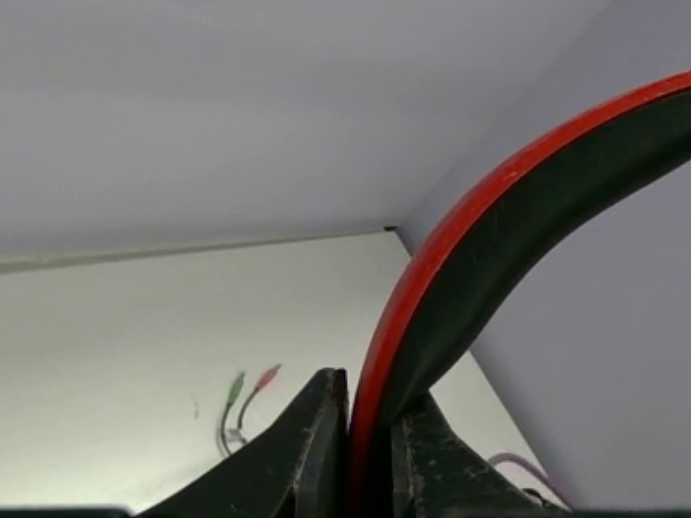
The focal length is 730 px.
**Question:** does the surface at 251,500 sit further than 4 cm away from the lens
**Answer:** yep

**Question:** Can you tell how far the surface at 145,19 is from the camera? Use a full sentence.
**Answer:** Seen from the camera, the surface at 145,19 lies at a depth of 56.9 cm.

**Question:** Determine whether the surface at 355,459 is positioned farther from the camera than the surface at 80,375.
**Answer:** nope

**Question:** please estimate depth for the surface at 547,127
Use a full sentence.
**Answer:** The surface at 547,127 lies at roughly 94.7 cm from the camera.

